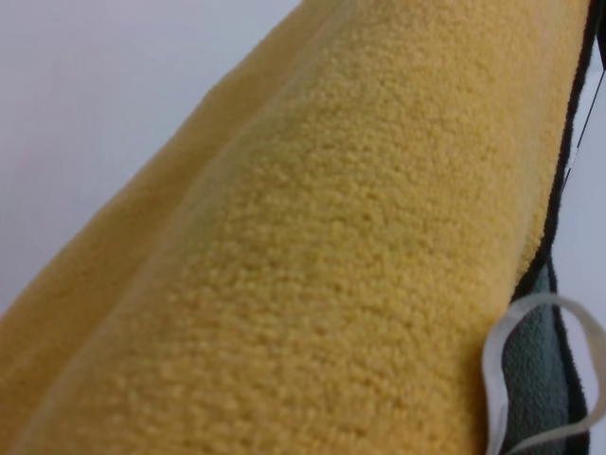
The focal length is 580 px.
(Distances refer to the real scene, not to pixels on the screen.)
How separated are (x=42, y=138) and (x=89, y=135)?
26 mm

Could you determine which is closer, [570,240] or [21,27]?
[21,27]

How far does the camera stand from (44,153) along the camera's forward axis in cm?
31.0

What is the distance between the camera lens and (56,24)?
30.4 cm

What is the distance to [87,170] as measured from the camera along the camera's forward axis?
32.8cm

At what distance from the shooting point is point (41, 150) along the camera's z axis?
1.012 ft

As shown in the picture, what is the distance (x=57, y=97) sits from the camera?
1.019ft

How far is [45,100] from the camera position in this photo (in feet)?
1.01

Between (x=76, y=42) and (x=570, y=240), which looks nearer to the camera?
(x=76, y=42)

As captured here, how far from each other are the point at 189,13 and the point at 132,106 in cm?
7.1

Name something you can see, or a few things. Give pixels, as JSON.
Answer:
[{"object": "yellow towel", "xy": [331, 246]}, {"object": "white loop tag", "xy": [530, 370]}]

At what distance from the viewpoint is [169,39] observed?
0.35 metres

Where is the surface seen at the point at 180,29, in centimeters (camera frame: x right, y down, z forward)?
(-7.2, -12.3, 35.8)

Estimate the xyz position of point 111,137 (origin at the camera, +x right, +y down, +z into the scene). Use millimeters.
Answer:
(-107, -53, 336)

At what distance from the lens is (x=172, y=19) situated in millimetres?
353

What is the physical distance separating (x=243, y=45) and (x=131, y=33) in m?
0.08

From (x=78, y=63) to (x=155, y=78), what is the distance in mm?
48

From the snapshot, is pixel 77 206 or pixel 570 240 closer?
pixel 77 206
